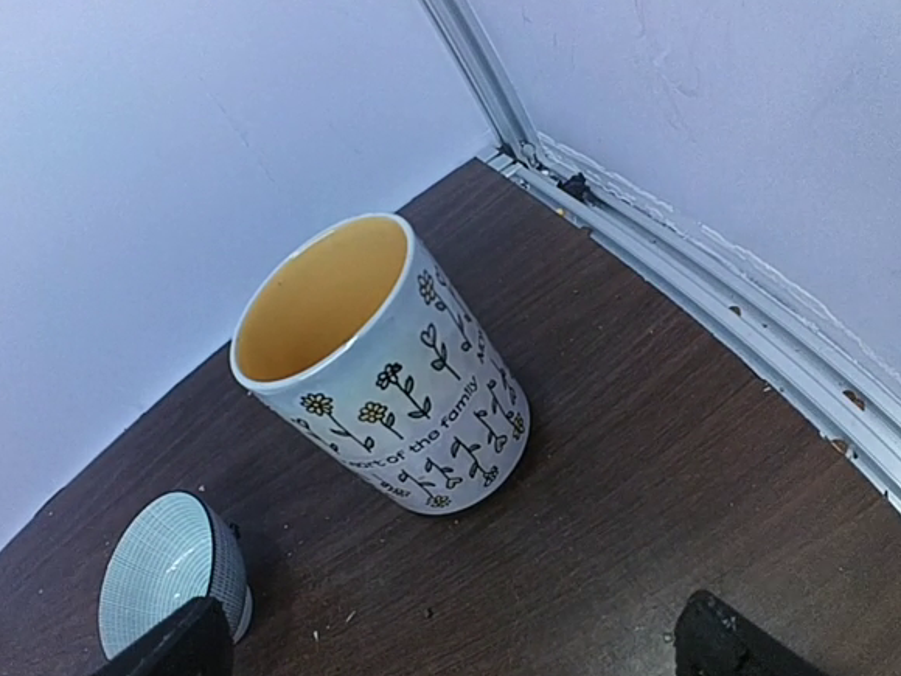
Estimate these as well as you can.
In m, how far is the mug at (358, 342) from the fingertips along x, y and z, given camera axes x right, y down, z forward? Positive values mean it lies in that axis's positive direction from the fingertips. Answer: -0.028, -0.057, 0.073
